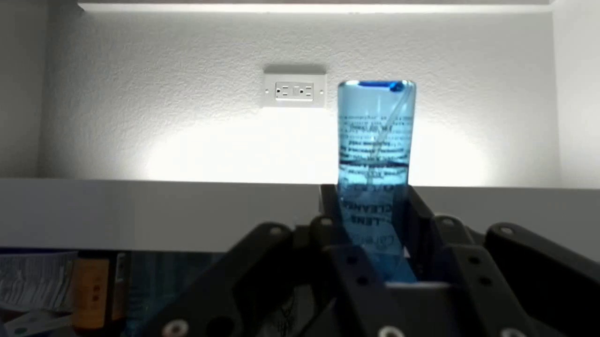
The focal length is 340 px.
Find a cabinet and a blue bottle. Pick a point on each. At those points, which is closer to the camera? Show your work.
Cabinet: pixel (140, 215), depth ≈ 28.2 cm
Blue bottle: pixel (375, 126), depth ≈ 14.3 cm
Compare the depths: 14.3 < 28.2
Closer to the camera: blue bottle
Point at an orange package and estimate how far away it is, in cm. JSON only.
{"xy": [91, 293], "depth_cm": 29.2}
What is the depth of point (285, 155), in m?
0.60
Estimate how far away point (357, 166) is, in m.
0.15
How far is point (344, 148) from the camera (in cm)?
15.1
